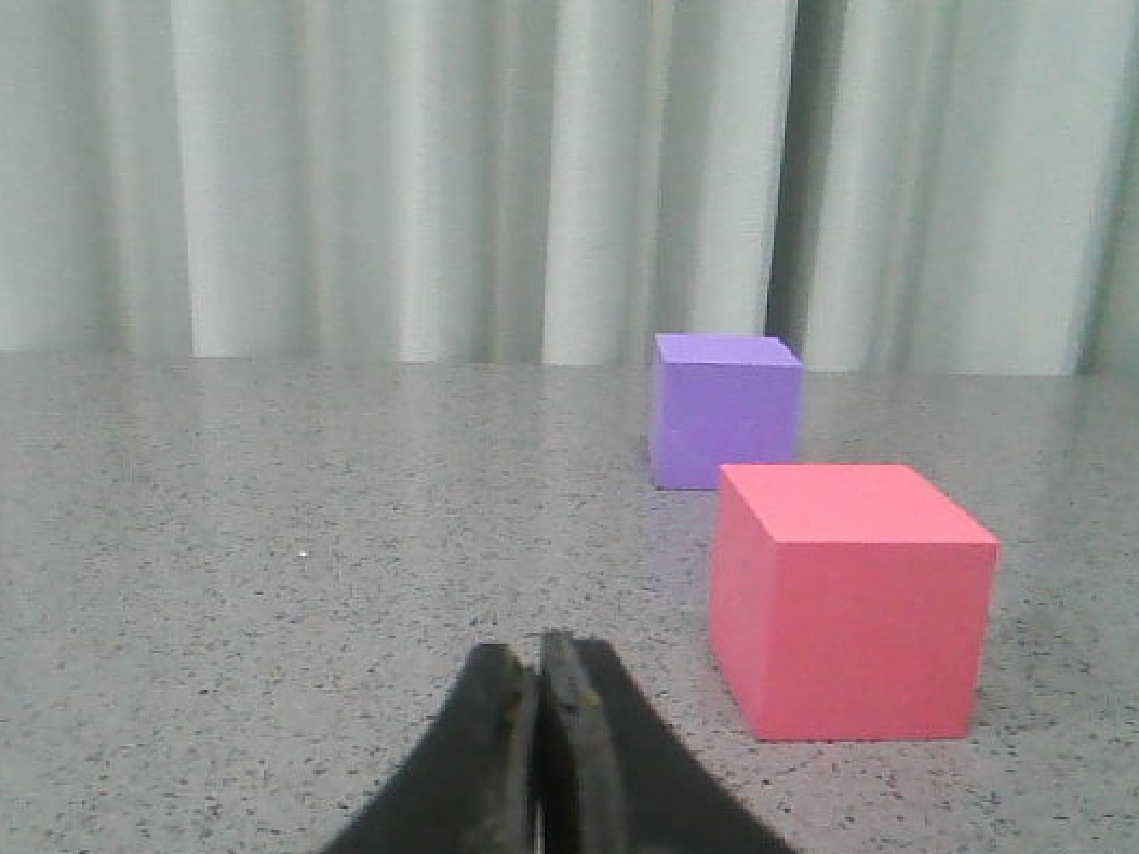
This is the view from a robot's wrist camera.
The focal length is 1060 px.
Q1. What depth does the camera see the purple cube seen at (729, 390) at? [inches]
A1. 18.4 inches

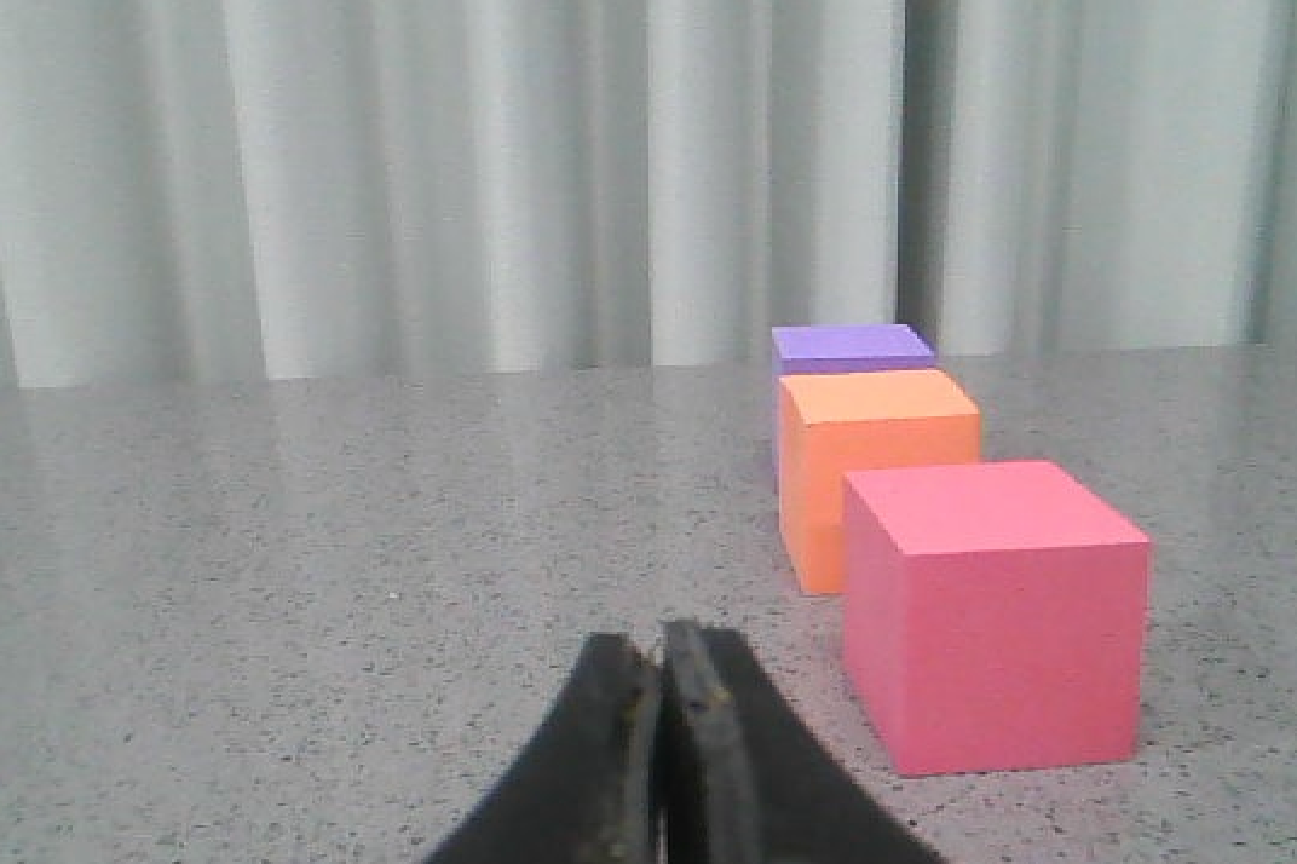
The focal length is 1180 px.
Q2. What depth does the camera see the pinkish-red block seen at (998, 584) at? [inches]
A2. 11.1 inches

